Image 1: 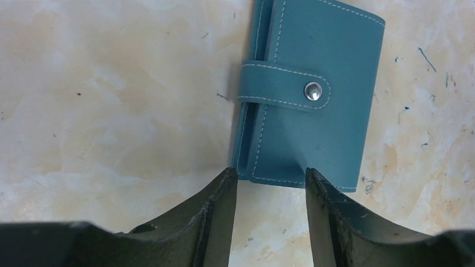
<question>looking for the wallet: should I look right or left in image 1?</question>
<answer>Right.</answer>
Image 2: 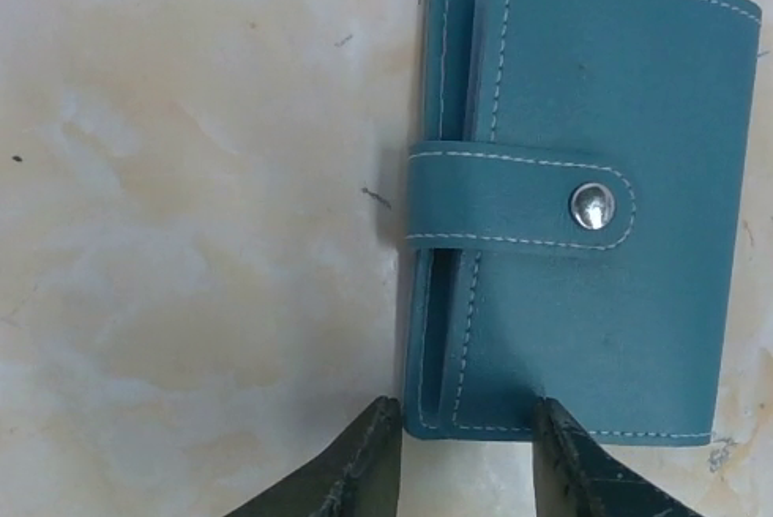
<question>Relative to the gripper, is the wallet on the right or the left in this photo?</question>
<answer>Right.</answer>
